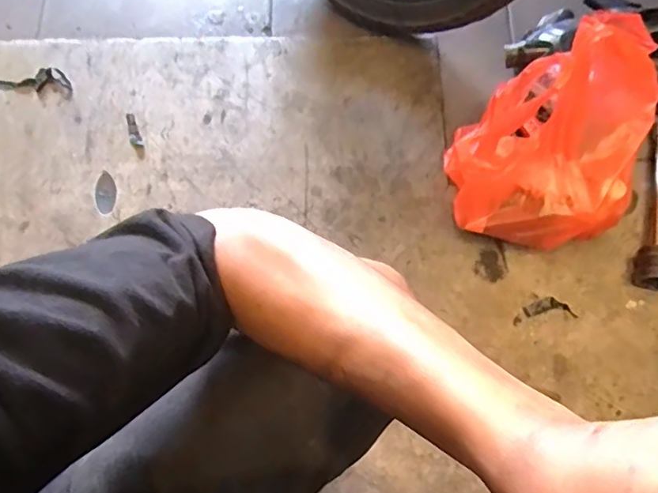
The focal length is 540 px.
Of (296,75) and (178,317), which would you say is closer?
(178,317)

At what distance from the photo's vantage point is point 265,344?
29.3 centimetres

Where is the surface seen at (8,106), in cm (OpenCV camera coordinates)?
(-53.1, -23.1, 89.1)

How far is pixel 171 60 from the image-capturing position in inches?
35.25

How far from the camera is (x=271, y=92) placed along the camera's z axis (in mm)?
886

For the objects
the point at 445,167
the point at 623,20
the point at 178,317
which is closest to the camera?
the point at 178,317

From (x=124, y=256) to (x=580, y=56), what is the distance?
566 millimetres

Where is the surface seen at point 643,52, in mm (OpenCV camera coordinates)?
(369, -227, 670)

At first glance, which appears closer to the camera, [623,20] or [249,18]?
[623,20]

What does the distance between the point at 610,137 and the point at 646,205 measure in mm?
169

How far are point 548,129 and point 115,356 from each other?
0.63 m

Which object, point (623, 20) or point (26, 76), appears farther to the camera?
point (26, 76)

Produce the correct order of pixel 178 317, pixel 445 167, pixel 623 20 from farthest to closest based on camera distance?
1. pixel 445 167
2. pixel 623 20
3. pixel 178 317

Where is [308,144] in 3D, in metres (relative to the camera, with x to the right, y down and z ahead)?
(-0.035, -0.158, 0.865)

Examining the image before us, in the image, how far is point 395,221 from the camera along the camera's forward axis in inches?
32.73

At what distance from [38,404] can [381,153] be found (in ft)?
2.33

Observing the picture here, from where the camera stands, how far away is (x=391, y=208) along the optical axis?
0.83 meters

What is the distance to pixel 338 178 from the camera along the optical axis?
0.85 metres

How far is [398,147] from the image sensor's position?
867 millimetres

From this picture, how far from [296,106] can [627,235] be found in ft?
1.77

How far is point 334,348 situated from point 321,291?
30 millimetres

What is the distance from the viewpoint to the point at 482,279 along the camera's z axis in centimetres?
81.0

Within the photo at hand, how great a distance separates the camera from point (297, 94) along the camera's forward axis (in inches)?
35.02
